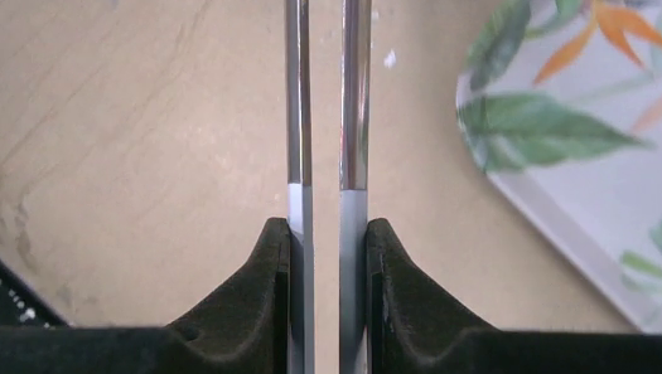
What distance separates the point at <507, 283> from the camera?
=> 24.4 centimetres.
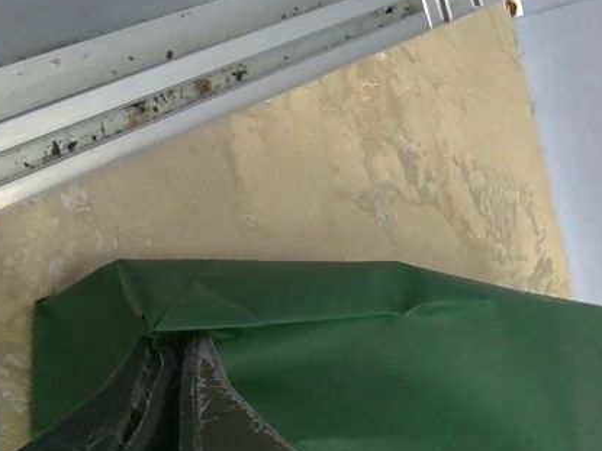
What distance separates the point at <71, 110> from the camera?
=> 21.9 centimetres.
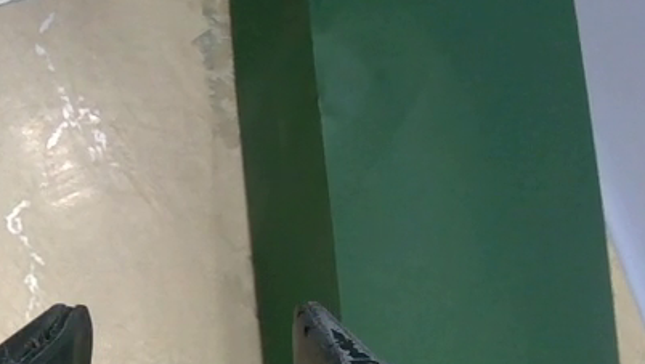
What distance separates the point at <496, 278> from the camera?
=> 41.6 centimetres.
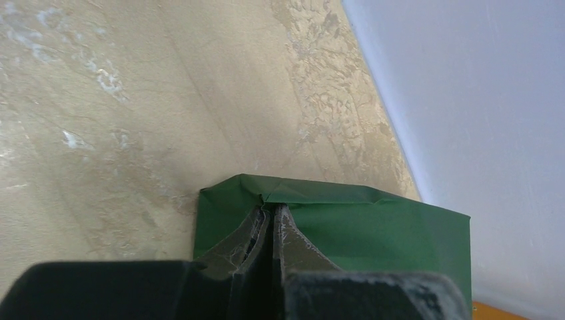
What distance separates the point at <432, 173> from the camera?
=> 37.0 centimetres.
